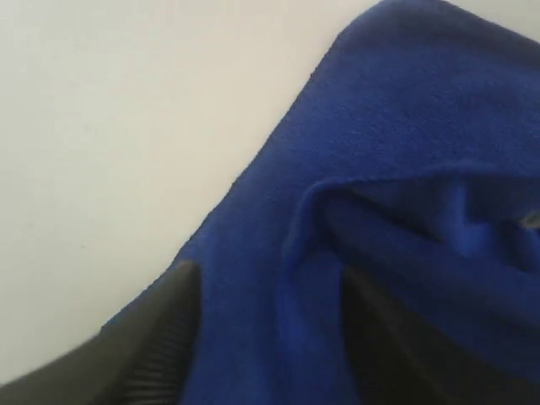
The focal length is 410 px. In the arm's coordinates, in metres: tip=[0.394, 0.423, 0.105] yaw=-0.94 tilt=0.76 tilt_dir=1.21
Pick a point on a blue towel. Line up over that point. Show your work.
Blue towel: at (398, 170)
Where the gripper would land: (350, 297)
Offset right in the picture ≈ 0.026 m
Offset up in the picture ≈ 0.059 m
Picture right, in the arm's axes = (cos(yaw), sin(yaw)) = (cos(-0.94), sin(-0.94)) = (0.590, -0.808)
Picture up, in the arm's axes = (-sin(yaw), cos(yaw)) = (0.808, 0.590)
Move = offset right * picture right + offset up * picture up = 0.026 * (0.590, -0.808) + 0.059 * (0.808, 0.590) = (0.063, 0.014) m
Target = tip + move = (0.394, 0.423) + (0.063, 0.014) = (0.457, 0.437) m
Distance to move = sqrt(0.063^2 + 0.014^2) = 0.065 m
Lined up already (within 0.02 m)? 0.065 >= 0.02, so no
